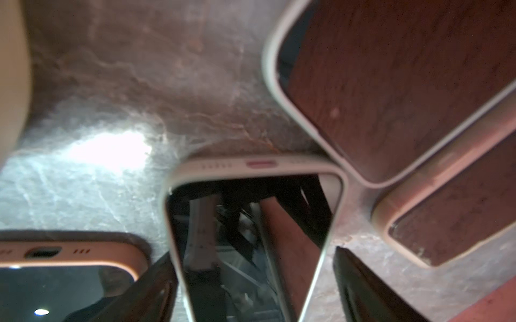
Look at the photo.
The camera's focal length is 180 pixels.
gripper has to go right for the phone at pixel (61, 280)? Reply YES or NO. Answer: NO
